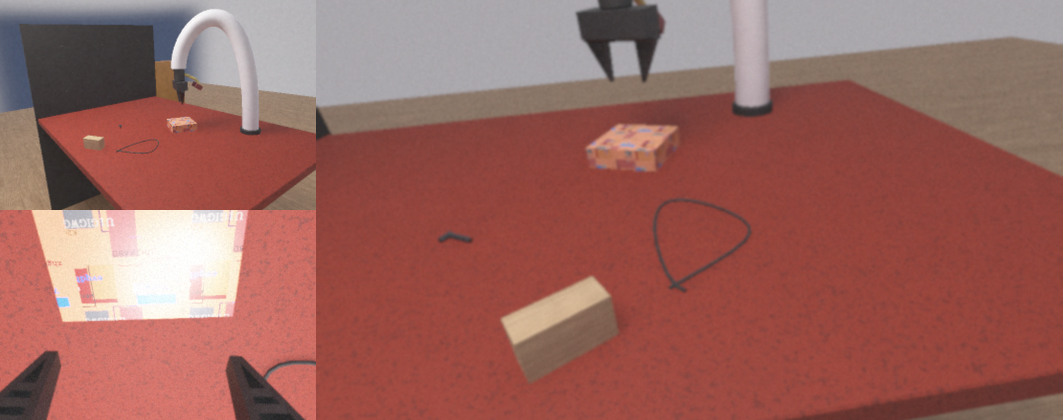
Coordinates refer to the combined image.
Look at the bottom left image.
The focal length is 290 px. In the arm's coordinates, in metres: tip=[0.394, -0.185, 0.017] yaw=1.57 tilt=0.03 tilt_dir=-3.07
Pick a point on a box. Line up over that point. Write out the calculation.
Box: at (142, 213)
Spot straight below the gripper: (147, 241)
Gap right in the picture ≈ -0.003 m
Gap up in the picture ≈ 0.017 m
Picture right, in the arm's axes = (cos(yaw), sin(yaw)) = (cos(1.57), sin(1.57)) = (0.001, 1.000)
Picture up, in the arm's axes = (-sin(yaw), cos(yaw)) = (-1.000, 0.001)
Move = gap right × picture right + gap up × picture up = -0.003 × (0.001, 1.000) + 0.017 × (-1.000, 0.001) = (-0.017, -0.003) m
Goal = tip + move = (0.394, -0.185) + (-0.017, -0.003) = (0.377, -0.188) m
Distance to move = √((-0.017)² + (-0.003)²) = 0.017 m
Lined up before moving (within 0.02 m)? 0.017 < 0.02, so yes
